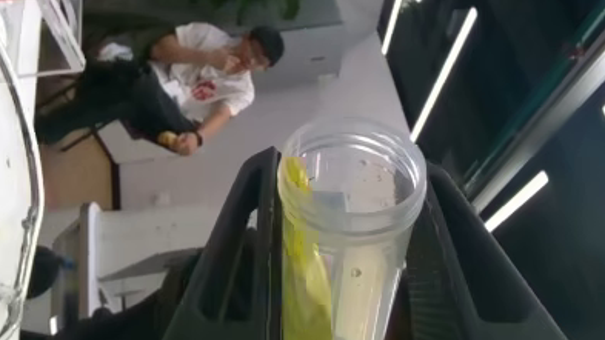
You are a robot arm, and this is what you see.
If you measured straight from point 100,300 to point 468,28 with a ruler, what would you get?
15.6 ft
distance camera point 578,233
14.4 ft
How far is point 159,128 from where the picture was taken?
6.8 ft
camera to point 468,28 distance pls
17.5 ft
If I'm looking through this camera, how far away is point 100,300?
6.0 ft
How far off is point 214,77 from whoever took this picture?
8.1 ft
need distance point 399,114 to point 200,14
5.3 ft
